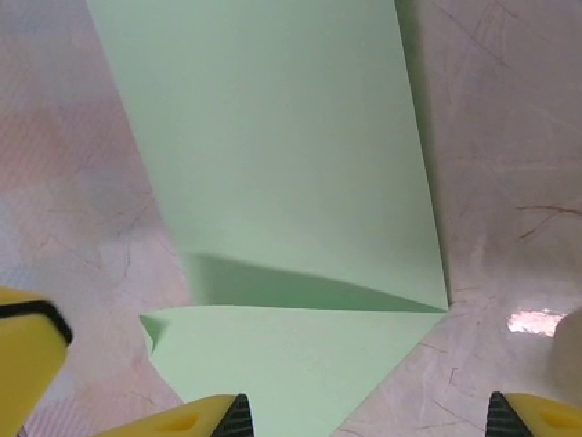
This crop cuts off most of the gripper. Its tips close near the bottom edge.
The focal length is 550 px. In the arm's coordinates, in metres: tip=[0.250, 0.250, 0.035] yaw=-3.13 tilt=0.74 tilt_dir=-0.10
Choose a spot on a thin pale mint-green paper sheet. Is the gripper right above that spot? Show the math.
Thin pale mint-green paper sheet: at (242, 3)
Spot straight below the gripper: (454, 351)
Gap right in the image ≈ -0.058 m
Gap up in the image ≈ 0.067 m
Image right, in the arm's axes = (cos(yaw), sin(yaw)) = (cos(-3.13), sin(-3.13)) = (-1.000, -0.012)
Image up, in the arm's axes = (-sin(yaw), cos(yaw)) = (0.012, -1.000)
Move = gap right · image right + gap up · image up = -0.058 · (-1.000, -0.012) + 0.067 · (0.012, -1.000) = (0.059, -0.066) m
Goal = tip + move = (0.250, 0.250) + (0.059, -0.066) = (0.309, 0.184) m
Distance to move = √(0.059² + (-0.066)²) = 0.089 m
Lined up (within 0.02 m)? 0.089 ≥ 0.02, so no
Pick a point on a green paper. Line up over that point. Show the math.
Green paper: at (306, 365)
Spot straight below the gripper: (454, 351)
Gap right in the image ≈ -0.048 m
Gap up in the image ≈ -0.027 m
Image right, in the arm's axes = (cos(yaw), sin(yaw)) = (cos(-3.13), sin(-3.13)) = (-1.000, -0.012)
Image up, in the arm's axes = (-sin(yaw), cos(yaw)) = (0.012, -1.000)
Move = gap right · image right + gap up · image up = -0.048 · (-1.000, -0.012) + (-0.027) · (0.012, -1.000) = (0.048, 0.028) m
Goal = tip + move = (0.250, 0.250) + (0.048, 0.028) = (0.298, 0.278) m
Distance to move = √(0.048² + 0.028²) = 0.056 m
Already lined up (within 0.02 m)? 0.056 ≥ 0.02, so no
